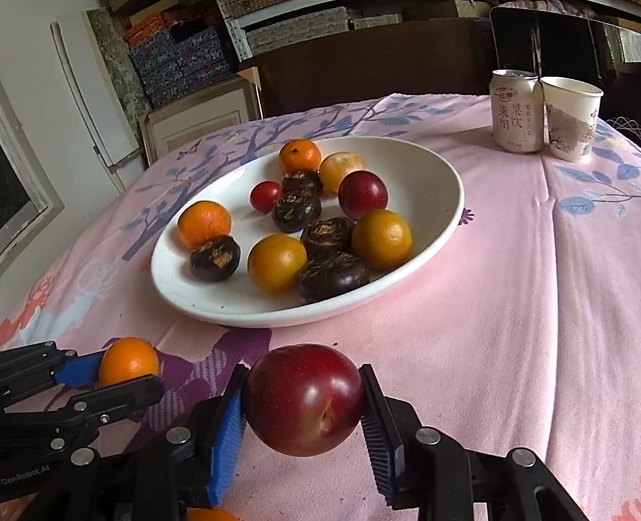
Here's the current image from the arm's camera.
Input: nearer the camera? pixel (117, 249) or pixel (194, 448)
Answer in a sentence.
Output: Comparing how far pixel (117, 249) and pixel (194, 448) are from the camera, the nearer is pixel (194, 448).
Input: Report the depth value at pixel (371, 264). Tell me briefly.
Output: Pixel (371, 264) appears at a camera distance of 7.8 inches.
Input: Which of pixel (376, 10) or pixel (79, 421) is the shorter distance from the camera? Answer in a sentence.
Output: When pixel (376, 10) and pixel (79, 421) are compared by distance to the camera, the closer is pixel (79, 421).
Input: From where this photo was taken, how far away is pixel (122, 46)? Tell me briefly.
Output: Pixel (122, 46) has a depth from the camera of 46.0 inches.
Input: In this picture, how far from the camera is pixel (544, 132)? Tell me briefly.
Output: The distance between the lens and pixel (544, 132) is 12.5 inches.
